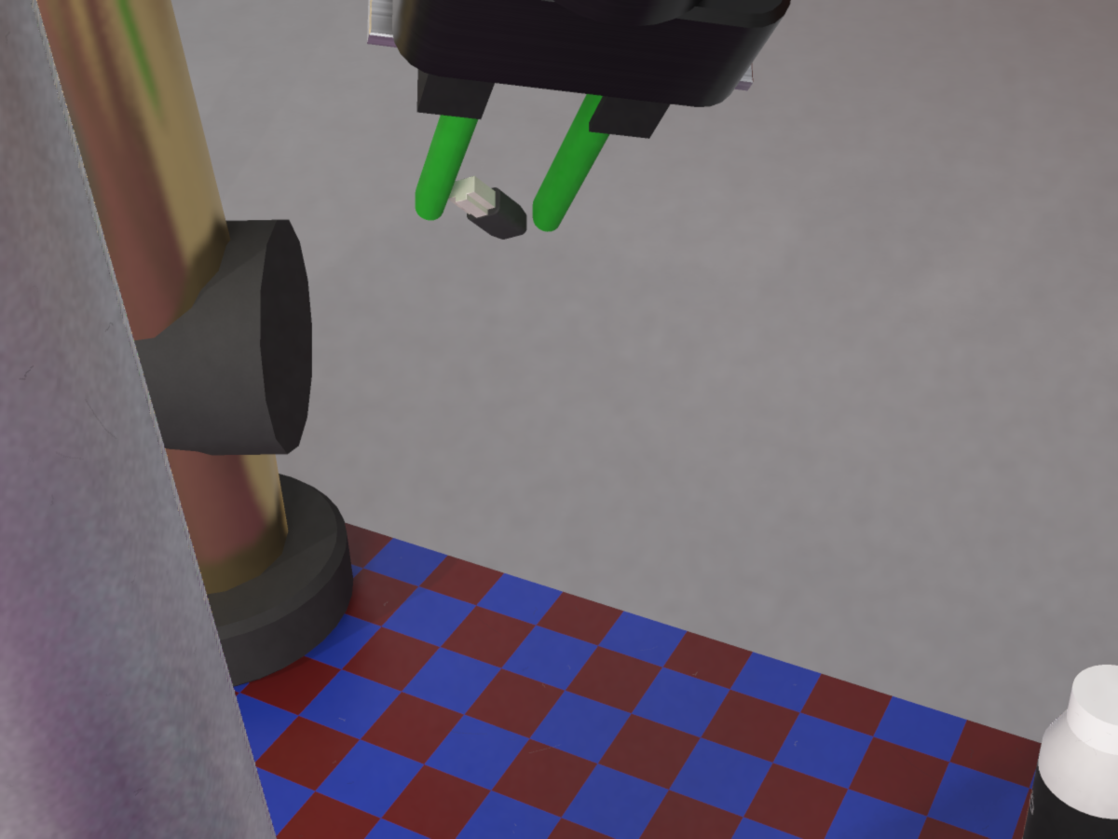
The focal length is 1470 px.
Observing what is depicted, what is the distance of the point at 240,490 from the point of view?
0.628m

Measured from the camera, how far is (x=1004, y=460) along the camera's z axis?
199.1 centimetres

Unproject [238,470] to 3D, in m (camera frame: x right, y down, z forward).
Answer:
(-0.136, 0.022, 0.623)

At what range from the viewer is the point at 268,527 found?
2.141ft

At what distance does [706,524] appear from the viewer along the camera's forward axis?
1895mm

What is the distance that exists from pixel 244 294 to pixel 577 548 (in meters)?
1.320

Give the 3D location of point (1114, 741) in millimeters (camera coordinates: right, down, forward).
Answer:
(185, 107, 488)

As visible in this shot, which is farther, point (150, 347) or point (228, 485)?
point (228, 485)

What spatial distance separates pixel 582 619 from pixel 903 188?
2213 mm

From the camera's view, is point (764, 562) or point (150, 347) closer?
point (150, 347)

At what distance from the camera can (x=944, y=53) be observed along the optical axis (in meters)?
3.332

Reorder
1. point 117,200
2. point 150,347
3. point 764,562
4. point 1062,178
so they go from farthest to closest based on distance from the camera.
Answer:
point 1062,178 > point 764,562 > point 150,347 > point 117,200

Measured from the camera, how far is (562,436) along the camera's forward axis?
2076mm

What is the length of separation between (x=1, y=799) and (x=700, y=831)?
490 mm

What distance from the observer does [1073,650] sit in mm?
1675

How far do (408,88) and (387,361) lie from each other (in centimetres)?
118.6

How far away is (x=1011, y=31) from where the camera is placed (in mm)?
3444

